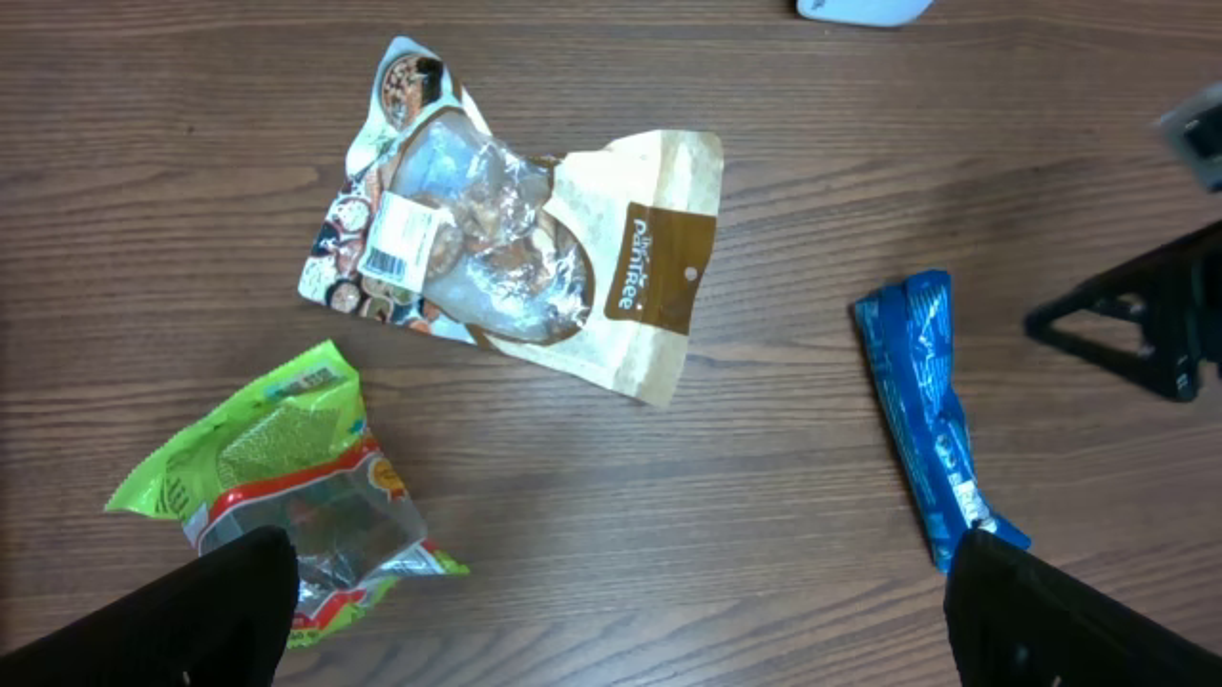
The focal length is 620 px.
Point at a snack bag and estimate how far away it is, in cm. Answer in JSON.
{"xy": [524, 256], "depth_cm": 35.5}
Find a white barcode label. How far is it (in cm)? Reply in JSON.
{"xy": [396, 249], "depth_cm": 34.2}
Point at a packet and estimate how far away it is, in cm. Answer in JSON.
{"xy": [902, 312], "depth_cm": 38.4}
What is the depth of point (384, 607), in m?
0.362
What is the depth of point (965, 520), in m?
0.386
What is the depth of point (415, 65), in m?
0.331
